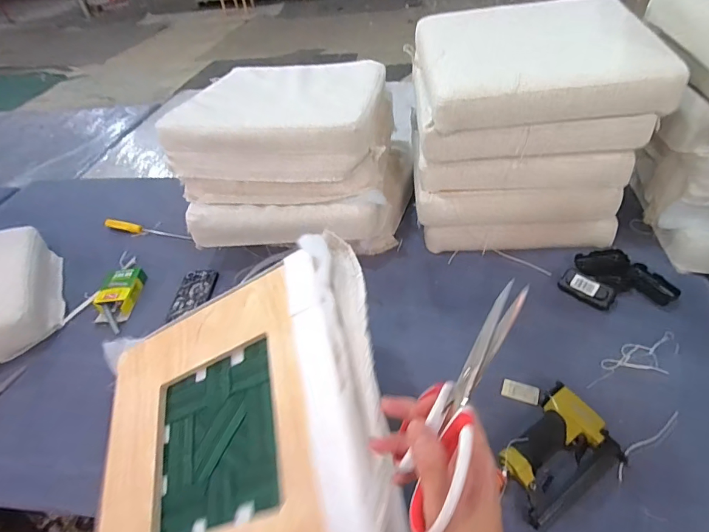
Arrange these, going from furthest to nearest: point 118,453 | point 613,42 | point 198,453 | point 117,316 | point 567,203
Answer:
point 117,316 → point 567,203 → point 613,42 → point 118,453 → point 198,453

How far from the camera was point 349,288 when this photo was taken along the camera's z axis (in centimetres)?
56.8

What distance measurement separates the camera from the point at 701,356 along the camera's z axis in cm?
70.4

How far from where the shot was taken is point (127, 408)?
2.211 ft

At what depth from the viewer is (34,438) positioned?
822mm

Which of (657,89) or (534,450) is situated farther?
(657,89)

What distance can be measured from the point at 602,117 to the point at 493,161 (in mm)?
207

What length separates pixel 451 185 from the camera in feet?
2.936

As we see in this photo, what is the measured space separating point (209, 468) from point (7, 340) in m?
0.653

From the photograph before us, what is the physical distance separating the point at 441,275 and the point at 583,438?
44.7 centimetres

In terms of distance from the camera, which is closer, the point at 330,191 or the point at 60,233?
the point at 330,191

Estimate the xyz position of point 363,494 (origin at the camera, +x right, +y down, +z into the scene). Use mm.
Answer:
(10, 241, 418)

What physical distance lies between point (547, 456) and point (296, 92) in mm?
974

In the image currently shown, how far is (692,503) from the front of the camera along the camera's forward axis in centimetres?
53.6

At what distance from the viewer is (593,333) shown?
0.770 metres

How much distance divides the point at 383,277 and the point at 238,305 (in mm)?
369

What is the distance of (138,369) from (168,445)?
154 millimetres

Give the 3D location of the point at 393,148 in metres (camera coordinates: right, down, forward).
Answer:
(0.122, -0.341, 1.220)

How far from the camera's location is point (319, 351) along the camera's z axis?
0.530 m

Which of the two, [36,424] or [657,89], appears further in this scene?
[36,424]

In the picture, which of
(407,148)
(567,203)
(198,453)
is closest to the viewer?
(198,453)

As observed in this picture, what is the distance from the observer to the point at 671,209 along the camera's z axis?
0.856 m

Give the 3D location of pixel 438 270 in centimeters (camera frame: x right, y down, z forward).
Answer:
(20.2, 1.3, 95.7)
